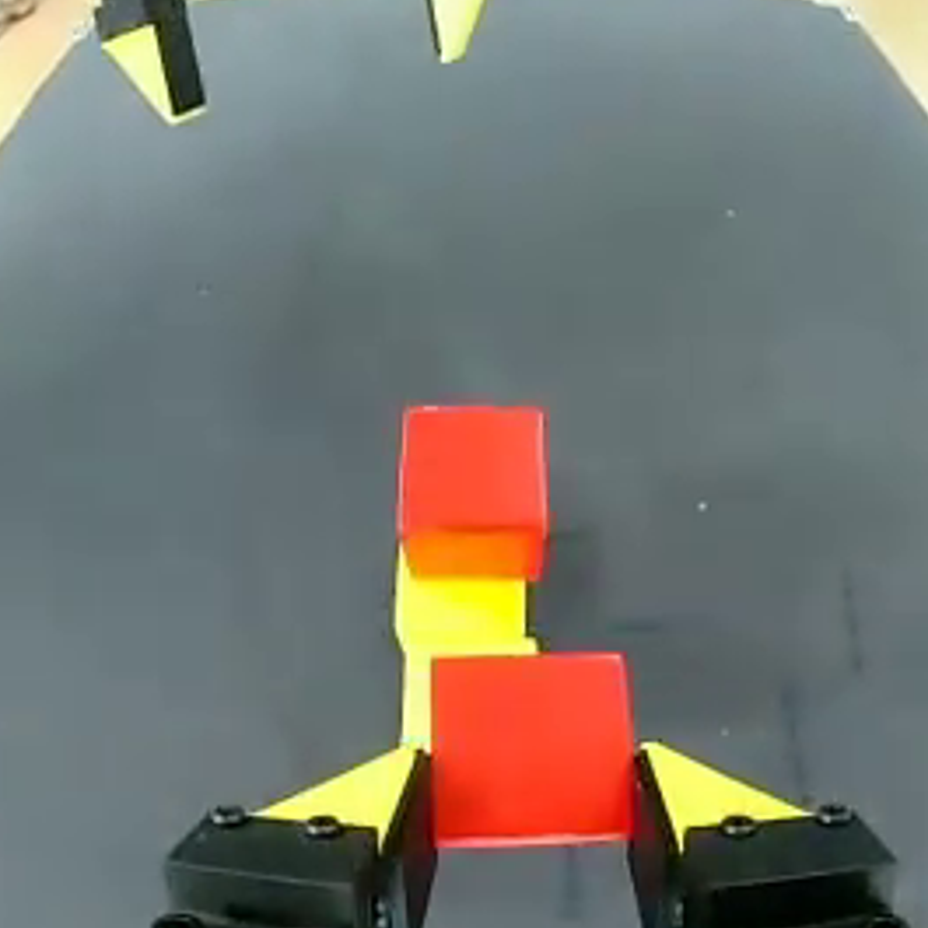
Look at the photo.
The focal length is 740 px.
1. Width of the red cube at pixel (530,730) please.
The width of the red cube at pixel (530,730) is 3.0 centimeters.
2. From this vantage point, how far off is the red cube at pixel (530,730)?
The camera sees the red cube at pixel (530,730) at a depth of 10.6 centimeters.
